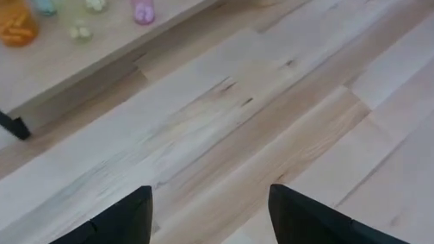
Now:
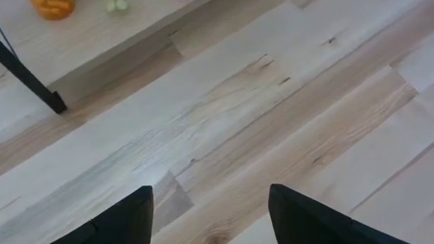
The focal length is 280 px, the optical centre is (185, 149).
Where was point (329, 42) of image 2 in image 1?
[287, 64]
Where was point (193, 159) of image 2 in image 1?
[159, 182]
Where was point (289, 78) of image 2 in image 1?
[252, 98]
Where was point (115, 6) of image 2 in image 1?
[79, 33]
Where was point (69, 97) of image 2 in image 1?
[33, 123]
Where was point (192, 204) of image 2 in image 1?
[159, 228]
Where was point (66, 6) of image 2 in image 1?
[29, 33]
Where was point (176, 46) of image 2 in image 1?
[140, 70]
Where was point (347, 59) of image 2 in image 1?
[305, 80]
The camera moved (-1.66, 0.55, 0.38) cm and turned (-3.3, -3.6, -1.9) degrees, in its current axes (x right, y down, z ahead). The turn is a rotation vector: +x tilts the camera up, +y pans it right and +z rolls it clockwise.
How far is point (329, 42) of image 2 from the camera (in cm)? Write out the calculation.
In image 1: (287, 64)
Lens distortion: small
Without the rotation = (287, 64) rotated by (3.3, 3.6, 1.9) degrees = (313, 47)
Disparity in x = 313 - 329 = -16 px
Pixels from centre = 313 - 185 = 128 px
Depth = (focal length * move right - pixels from centre * move ahead) / disparity = (280 * (-1.66) - 128 * 0.38) / (-16) = (-464.8 - 48.64) / (-16) = -513.44 / (-16) = 32.1 cm
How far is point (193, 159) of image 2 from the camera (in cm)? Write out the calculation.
In image 1: (159, 182)
Lens distortion: small
Without the rotation = (159, 182) rotated by (3.3, 3.6, 1.9) degrees = (176, 165)
Disparity in x = 176 - 193 = -17 px
Pixels from centre = 176 - 185 = -9 px
Depth = (focal length * move right - pixels from centre * move ahead) / disparity = (280 * (-1.66) - (-9) * 0.38) / (-17) = (-464.8 - (-3.42)) / (-17) = -461.38 / (-17) = 27.1 cm
